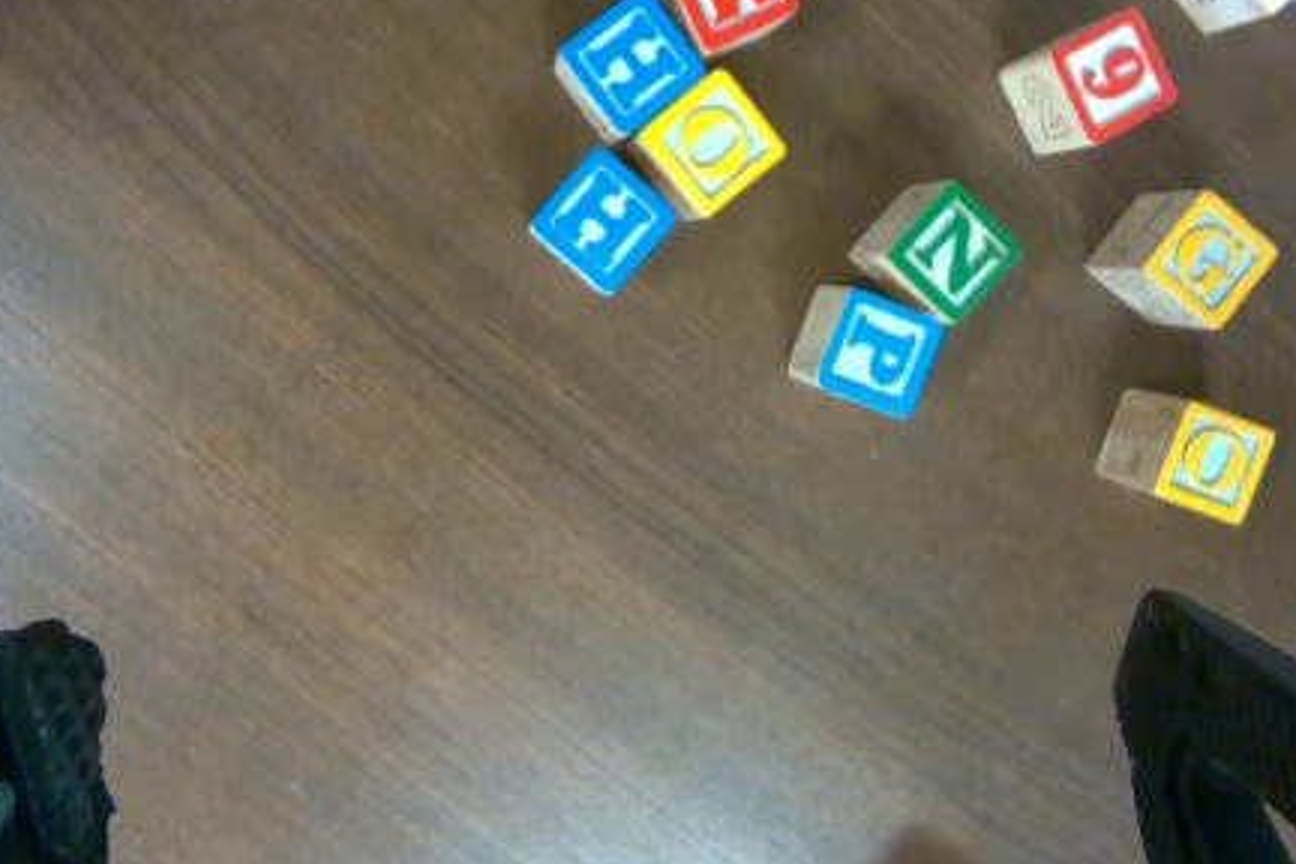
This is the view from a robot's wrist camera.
<question>Which way does the blue-topped block at (628, 67) have to go in the picture to reach the blue block at (610, 220)? Up or down?</question>
<answer>Down</answer>
<question>Would a 15 millimetres gap between the fingers be wide enough for the blue-topped block at (628, 67)?</question>
<answer>No</answer>
<question>is a 40 millimetres opening between the fingers wide enough for the blue block at (610, 220)?</question>
<answer>Yes</answer>
